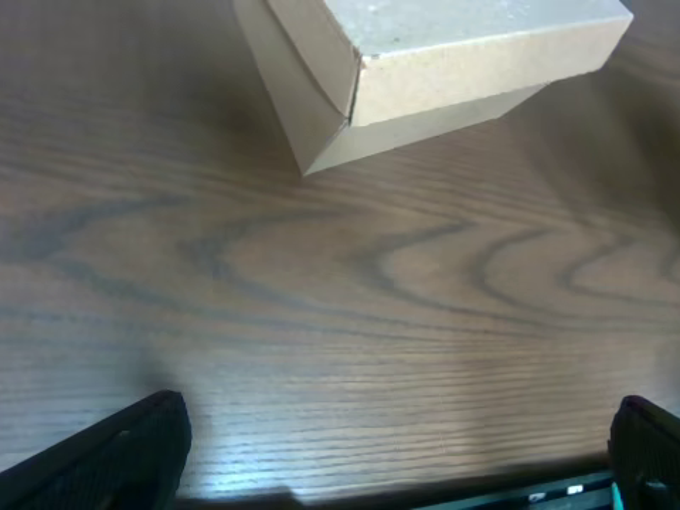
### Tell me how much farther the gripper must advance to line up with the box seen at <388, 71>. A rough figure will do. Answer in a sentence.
The forward distance from the fingertips along the tool axis to the box seen at <388, 71> is 6 in.

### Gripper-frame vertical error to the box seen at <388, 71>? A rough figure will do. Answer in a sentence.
The up/down move of the end effector in its own frame that lines it up with the box seen at <388, 71> is 2 in up.

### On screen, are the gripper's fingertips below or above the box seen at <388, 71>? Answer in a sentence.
In the photo, the gripper's fingertips are below the box seen at <388, 71>.

